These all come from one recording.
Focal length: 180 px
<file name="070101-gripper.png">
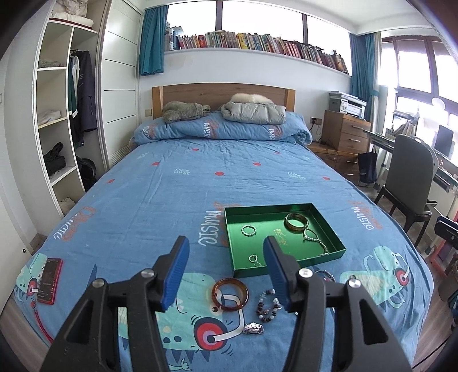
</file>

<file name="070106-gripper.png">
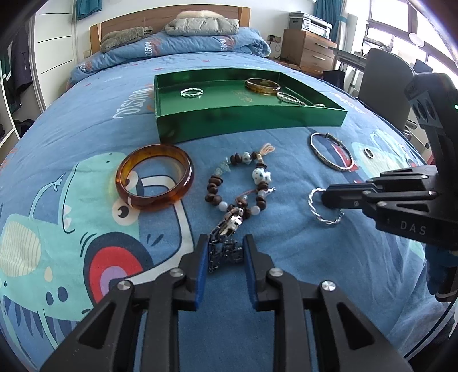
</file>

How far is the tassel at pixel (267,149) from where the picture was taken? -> About 7.1in.
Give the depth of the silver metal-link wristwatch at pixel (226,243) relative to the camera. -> 4.4in, roughly.
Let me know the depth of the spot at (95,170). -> Its depth is about 6.1in.
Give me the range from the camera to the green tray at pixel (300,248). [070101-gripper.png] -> It's 16.6in away.
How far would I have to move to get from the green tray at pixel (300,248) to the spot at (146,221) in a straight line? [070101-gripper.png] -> The distance is about 18.1in.
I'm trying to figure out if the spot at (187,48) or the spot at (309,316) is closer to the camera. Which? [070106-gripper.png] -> Going with the spot at (309,316).
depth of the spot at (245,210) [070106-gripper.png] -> About 5.4in.
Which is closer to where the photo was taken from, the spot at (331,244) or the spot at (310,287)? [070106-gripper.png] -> The spot at (310,287) is closer.
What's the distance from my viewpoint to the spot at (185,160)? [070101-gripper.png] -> 38.0in.
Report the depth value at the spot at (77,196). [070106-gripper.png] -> Approximately 5.3in.
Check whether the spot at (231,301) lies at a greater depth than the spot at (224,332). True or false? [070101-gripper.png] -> True.
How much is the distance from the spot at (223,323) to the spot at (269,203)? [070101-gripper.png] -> Around 17.0in, point to point.
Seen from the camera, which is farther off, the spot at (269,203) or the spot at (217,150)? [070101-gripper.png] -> The spot at (217,150) is the more distant one.
